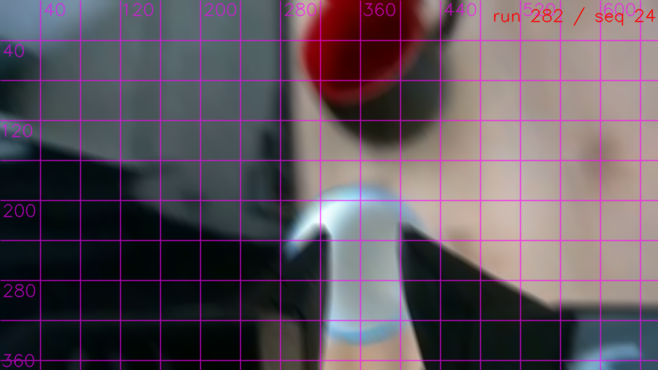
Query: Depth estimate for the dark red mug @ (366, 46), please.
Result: 11.0 in.
